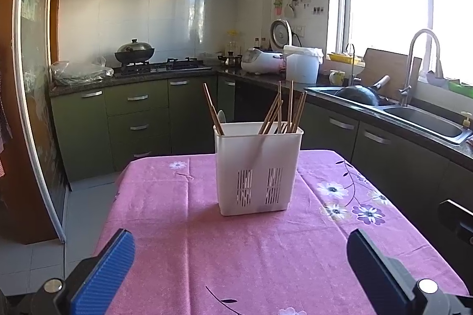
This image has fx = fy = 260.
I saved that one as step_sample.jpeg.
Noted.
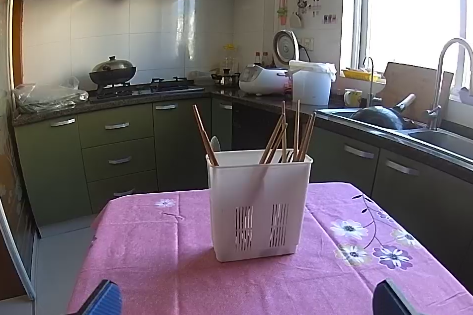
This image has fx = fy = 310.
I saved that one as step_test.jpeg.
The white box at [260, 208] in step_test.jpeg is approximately 13.7 centimeters in width.
